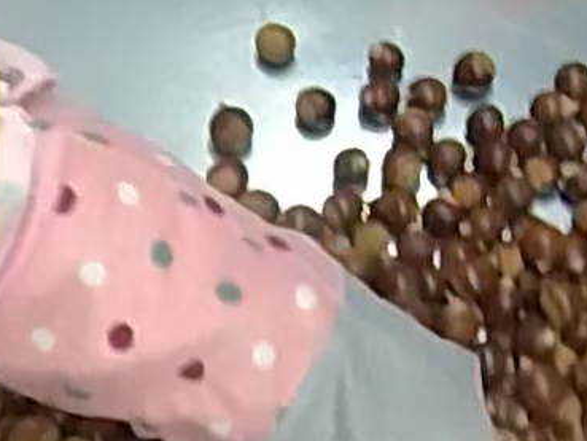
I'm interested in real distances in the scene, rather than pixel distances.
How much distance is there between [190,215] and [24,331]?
0.208ft

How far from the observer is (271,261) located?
0.389 m

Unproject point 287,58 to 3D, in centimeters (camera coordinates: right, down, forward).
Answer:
(-0.3, -9.3, 63.6)

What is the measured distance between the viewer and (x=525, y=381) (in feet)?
1.709

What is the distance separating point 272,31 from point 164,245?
280 millimetres

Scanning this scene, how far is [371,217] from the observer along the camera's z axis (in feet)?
1.900

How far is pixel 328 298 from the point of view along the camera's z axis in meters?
0.394

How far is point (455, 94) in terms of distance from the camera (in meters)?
0.625

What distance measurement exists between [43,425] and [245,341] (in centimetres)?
18.5

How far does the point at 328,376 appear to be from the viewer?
38.9 cm

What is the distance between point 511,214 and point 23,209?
0.994 feet

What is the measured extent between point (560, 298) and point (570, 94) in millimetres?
132

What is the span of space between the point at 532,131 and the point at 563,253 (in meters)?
0.075

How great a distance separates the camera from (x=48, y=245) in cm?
35.8

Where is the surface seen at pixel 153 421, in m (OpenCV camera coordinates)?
(-0.046, 0.067, 0.386)

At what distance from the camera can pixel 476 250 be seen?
1.852 ft

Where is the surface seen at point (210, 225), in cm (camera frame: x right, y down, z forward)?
(-2.8, 0.1, 38.4)

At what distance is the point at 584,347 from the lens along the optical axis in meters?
0.545
